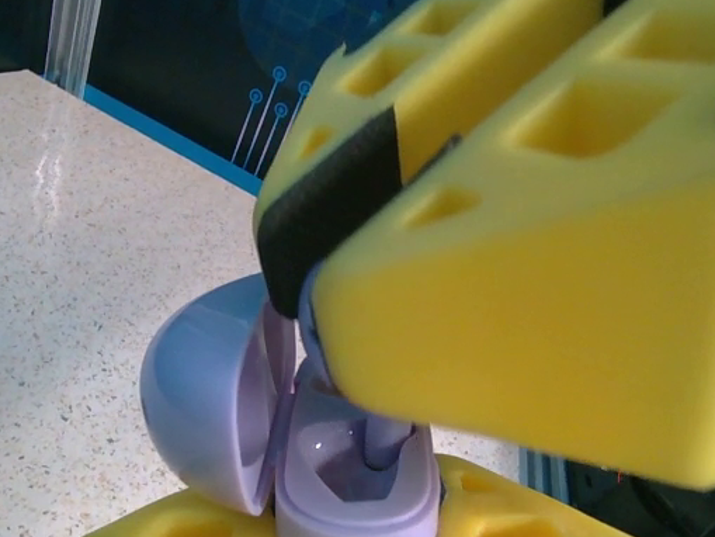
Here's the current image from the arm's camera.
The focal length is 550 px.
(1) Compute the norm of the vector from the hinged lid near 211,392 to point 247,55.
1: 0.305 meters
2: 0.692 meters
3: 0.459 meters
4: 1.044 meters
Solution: 2: 0.692 meters
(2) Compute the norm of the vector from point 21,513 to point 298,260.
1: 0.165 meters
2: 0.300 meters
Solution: 2: 0.300 meters
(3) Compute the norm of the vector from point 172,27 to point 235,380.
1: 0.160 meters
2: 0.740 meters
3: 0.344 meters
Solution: 2: 0.740 meters
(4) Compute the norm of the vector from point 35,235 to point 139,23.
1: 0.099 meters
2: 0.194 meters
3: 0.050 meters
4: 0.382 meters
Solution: 4: 0.382 meters
